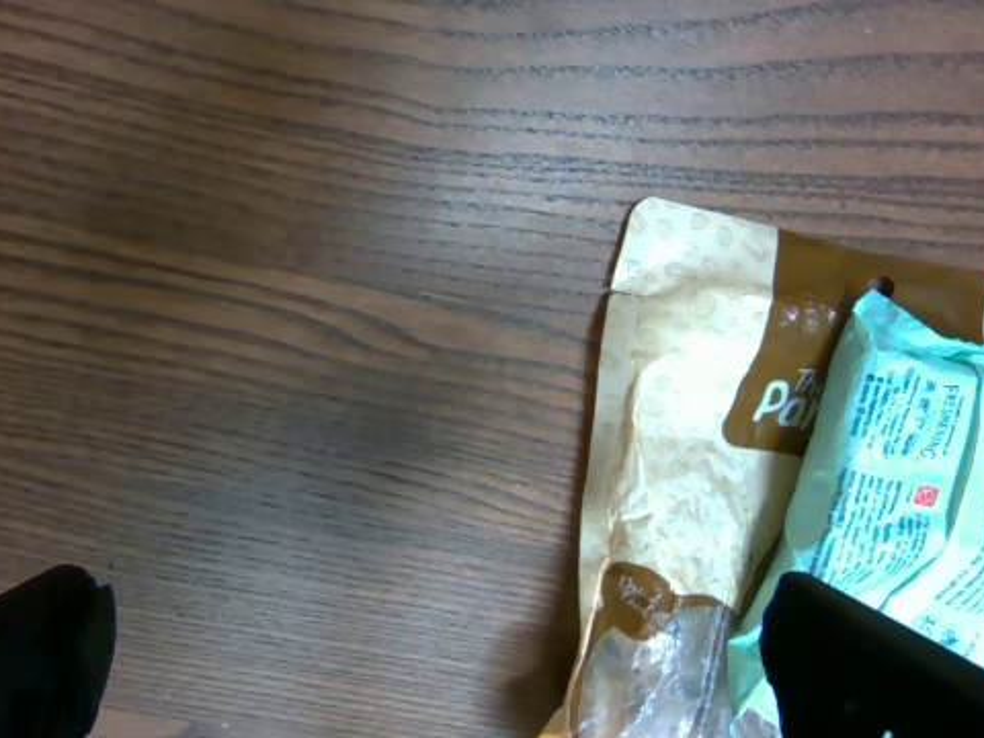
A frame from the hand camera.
- Should a hand pushing the pale green packet located at (931, 511) toward the gripper rest on its left side, camera's view?
- No
- Which word, right or left, makes 'the pale green packet located at (931, 511) is not to the ___ of the gripper' true from the camera's view?
- Left
